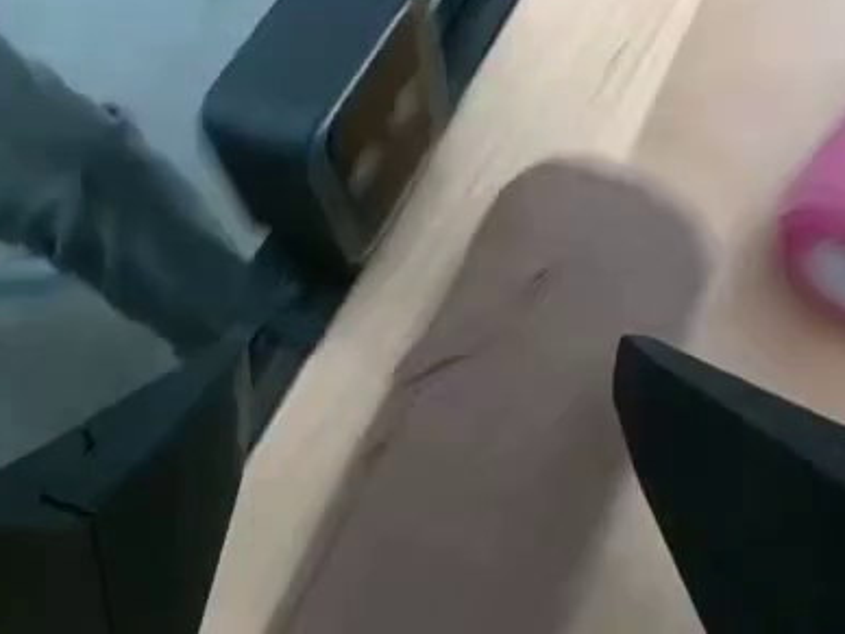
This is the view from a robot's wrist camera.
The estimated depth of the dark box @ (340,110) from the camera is 4.9 in.
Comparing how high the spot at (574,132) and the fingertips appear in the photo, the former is higher.
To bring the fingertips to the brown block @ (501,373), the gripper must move 0.6 in to the right, 0.6 in down and 0.9 in forward.
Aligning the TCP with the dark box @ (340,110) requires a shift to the left.
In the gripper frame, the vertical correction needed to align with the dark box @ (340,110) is 1.4 in up.
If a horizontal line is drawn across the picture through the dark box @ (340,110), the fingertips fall below it.
